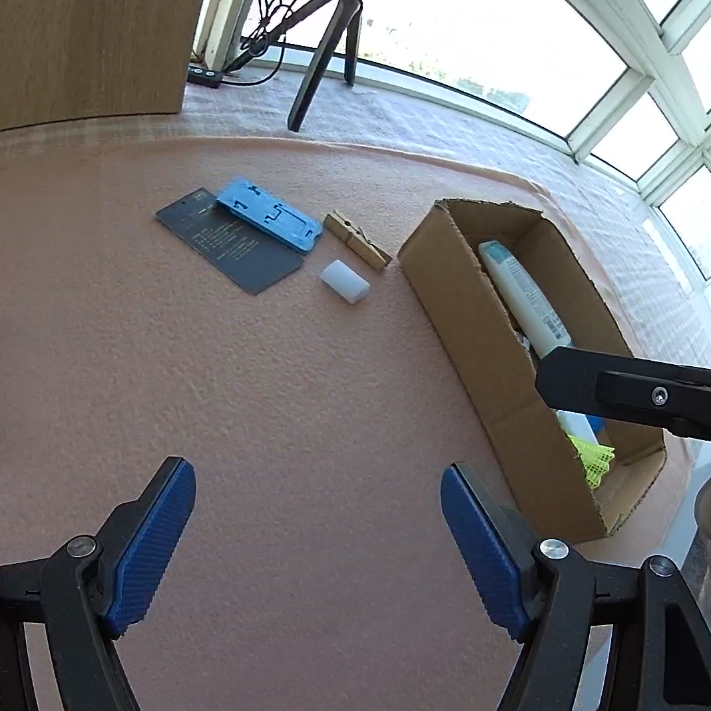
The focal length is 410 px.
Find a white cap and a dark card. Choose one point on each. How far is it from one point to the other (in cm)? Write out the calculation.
White cap: at (345, 279), depth ≈ 27.0 cm
Dark card: at (230, 249), depth ≈ 26.0 cm
Gap across the image ≈ 7.9 cm
Depth gap = 27.0 − 26.0 = 1.0 cm
Total distance = √(gap across the image² + depth gap²) = √(7.9² + 1.0²) = 8.0 cm
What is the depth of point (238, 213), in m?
0.270
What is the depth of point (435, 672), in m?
0.175
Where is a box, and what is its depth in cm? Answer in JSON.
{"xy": [496, 365], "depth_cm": 24.5}
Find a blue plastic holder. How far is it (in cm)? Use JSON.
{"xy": [269, 213], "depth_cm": 28.1}
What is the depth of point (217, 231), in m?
0.264
